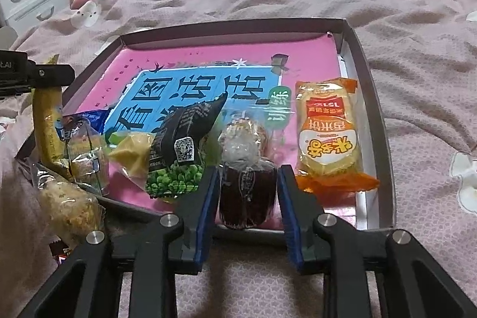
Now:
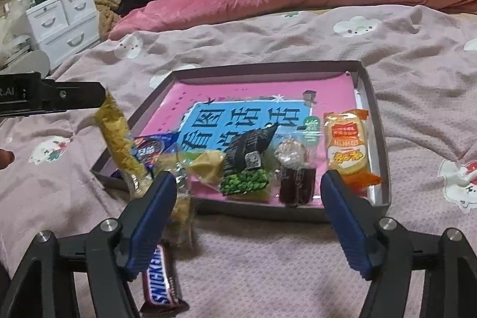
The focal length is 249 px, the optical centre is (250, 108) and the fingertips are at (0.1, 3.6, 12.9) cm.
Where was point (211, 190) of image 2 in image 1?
[136, 187]
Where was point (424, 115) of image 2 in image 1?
[430, 91]
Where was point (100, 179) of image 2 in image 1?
[24, 168]
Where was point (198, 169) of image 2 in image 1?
[121, 158]
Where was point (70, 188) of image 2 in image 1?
[2, 179]
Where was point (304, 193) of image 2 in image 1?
[254, 210]
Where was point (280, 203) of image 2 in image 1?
[220, 222]
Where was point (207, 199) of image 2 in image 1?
[124, 204]
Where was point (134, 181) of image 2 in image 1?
[39, 171]
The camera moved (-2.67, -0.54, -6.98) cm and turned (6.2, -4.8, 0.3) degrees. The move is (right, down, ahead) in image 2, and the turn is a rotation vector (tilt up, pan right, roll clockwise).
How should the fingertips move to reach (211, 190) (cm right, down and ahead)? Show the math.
In image 1: (136, 187)
Lens distortion: too large to triangulate
Estimated depth ≈ 22.2 cm
Right of the camera ≈ -3.7 cm
Down from the camera ≈ 7.6 cm
Offset = (right, down, depth) - fingertips = (-3.7, 7.6, 22.2) - (0.1, 3.6, 12.9) = (-3.8, 4.0, 9.3) cm
Between the fingers? no
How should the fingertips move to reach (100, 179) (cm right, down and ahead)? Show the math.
In image 1: (24, 168)
Lens distortion: too large to triangulate
Estimated depth ≈ 23.3 cm
Right of the camera ≈ -16.7 cm
Down from the camera ≈ 7.9 cm
Offset = (right, down, depth) - fingertips = (-16.7, 7.9, 23.3) - (0.1, 3.6, 12.9) = (-16.8, 4.3, 10.4) cm
Between the fingers? no
